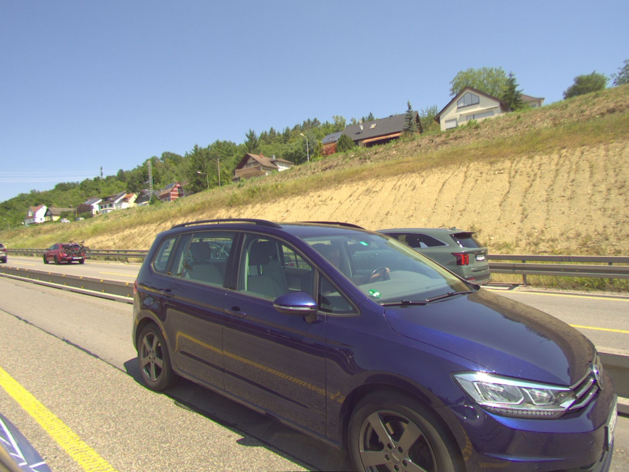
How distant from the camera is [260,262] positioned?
456cm

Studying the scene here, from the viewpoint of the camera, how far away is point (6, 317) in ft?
26.0

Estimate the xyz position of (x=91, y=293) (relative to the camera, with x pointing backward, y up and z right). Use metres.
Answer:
(-10.84, -1.53, -6.11)

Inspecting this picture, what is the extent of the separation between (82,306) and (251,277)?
243 inches

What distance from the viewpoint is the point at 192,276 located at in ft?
16.5

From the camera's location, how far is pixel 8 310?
8.73 m

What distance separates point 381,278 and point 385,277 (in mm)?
46

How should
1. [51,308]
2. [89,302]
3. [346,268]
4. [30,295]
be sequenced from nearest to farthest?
[346,268] → [51,308] → [89,302] → [30,295]

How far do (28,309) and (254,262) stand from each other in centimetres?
737

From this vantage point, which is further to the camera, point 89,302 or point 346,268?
point 89,302

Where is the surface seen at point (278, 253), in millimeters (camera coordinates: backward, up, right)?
(-4743, -198, -429)

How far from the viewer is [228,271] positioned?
17.7ft

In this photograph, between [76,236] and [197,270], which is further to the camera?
[76,236]

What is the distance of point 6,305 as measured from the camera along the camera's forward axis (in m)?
9.63

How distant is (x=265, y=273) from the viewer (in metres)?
4.40

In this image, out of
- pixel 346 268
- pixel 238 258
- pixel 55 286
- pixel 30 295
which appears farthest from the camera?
pixel 55 286

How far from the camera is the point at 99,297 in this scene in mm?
10438

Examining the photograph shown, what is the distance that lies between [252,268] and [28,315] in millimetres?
6297

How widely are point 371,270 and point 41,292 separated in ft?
40.7

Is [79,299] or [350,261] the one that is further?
[79,299]

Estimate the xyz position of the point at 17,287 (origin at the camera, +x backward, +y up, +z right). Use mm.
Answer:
(-13564, -1727, -10168)

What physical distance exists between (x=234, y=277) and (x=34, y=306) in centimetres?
688

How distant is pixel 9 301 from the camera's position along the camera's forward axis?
10.3 meters
